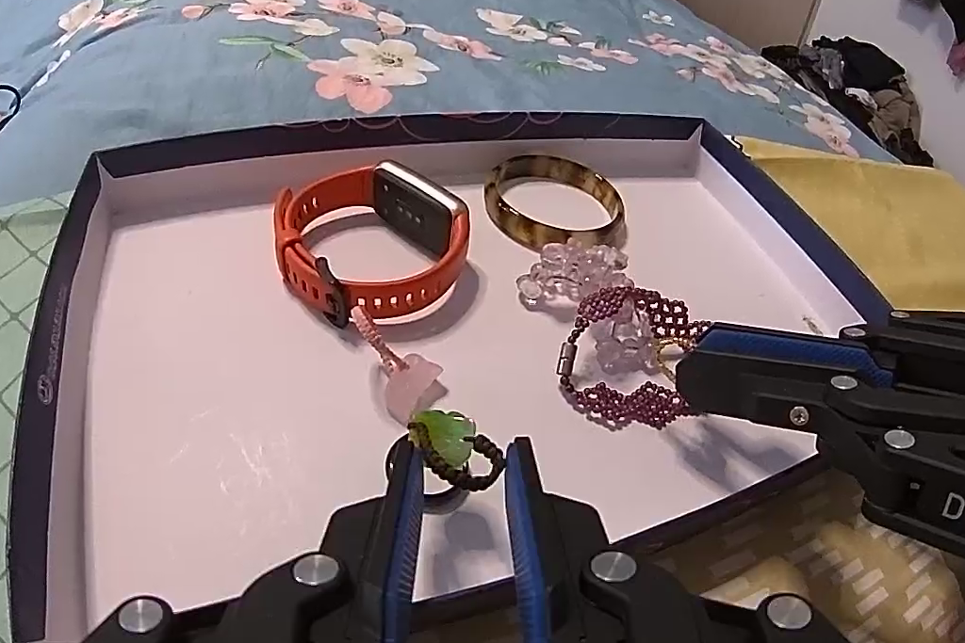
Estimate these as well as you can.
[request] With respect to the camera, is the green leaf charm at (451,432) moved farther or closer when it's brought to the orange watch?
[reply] farther
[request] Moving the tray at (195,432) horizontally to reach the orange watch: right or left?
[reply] right
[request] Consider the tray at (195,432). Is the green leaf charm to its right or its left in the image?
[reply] right
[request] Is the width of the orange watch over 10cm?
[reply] no
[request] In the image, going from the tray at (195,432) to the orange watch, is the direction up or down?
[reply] up
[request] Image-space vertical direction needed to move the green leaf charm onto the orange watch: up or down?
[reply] up
